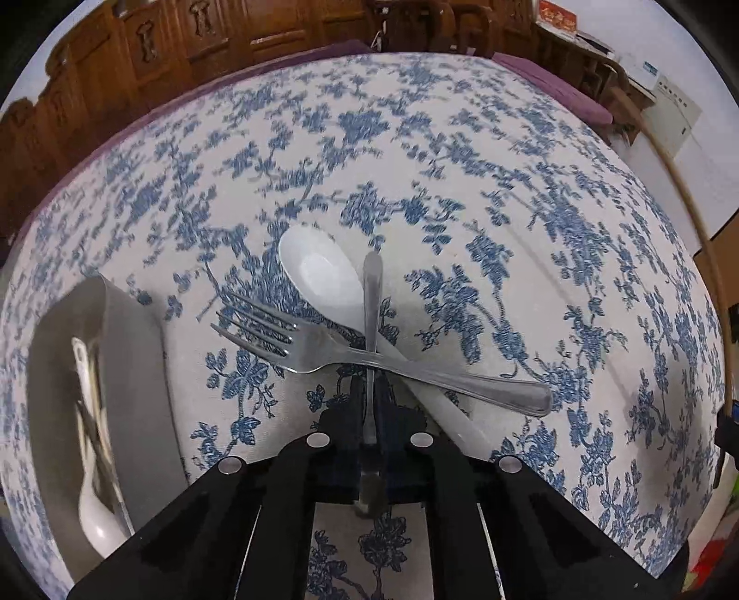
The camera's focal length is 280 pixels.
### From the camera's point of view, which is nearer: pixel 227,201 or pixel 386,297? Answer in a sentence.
Looking at pixel 227,201 and pixel 386,297, the camera sits closer to pixel 386,297.

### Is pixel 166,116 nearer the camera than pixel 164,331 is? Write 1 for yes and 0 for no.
0

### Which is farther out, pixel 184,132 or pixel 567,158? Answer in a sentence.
Between pixel 184,132 and pixel 567,158, the more distant from the lens is pixel 184,132.

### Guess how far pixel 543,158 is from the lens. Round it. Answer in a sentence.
The distance between the camera and pixel 543,158 comes out to 21 centimetres.

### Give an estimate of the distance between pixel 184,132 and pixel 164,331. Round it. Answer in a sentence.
The direct distance between pixel 184,132 and pixel 164,331 works out to 29 centimetres.

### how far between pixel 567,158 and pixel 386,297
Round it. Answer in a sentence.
The real-world distance between pixel 567,158 and pixel 386,297 is approximately 27 centimetres.

